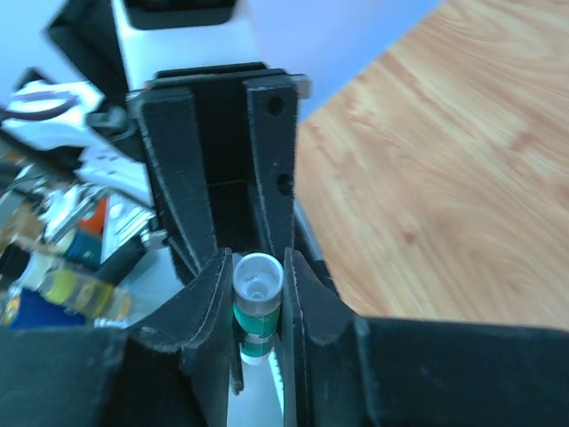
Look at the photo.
Work out how far the spot at <128, 221> is from the camera's viewpoint. Use cm. Answer: Around 100.4 cm
I'm wondering how far the spot at <241, 409> is from the spot at <435, 149>. Use cm. Answer: Around 44.1 cm
Which is nearer to the camera, would you say: the spot at <319, 212> or the spot at <435, 149>? Answer: The spot at <435, 149>
I want to know how far the spot at <567, 49> is from the camera. Use cm. Answer: Around 47.7 cm
How far away does the spot at <241, 409> sit from the point where this was shot? Use cm. Answer: Around 52.0 cm
